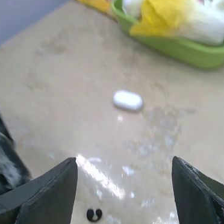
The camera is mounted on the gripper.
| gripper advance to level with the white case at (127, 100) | 30.1 cm |
